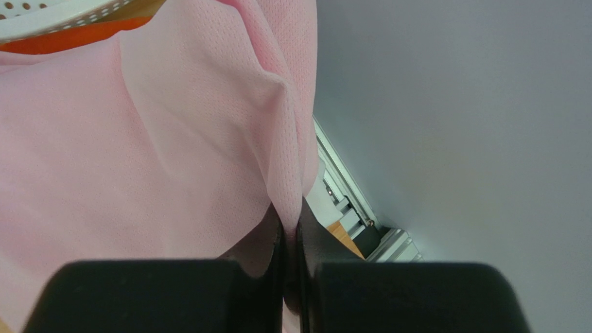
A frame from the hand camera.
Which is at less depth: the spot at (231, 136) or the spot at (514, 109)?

I'd say the spot at (231, 136).

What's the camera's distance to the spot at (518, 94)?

Roughly 235 mm from the viewpoint.

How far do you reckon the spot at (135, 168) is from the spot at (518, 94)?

Just about 272 mm.

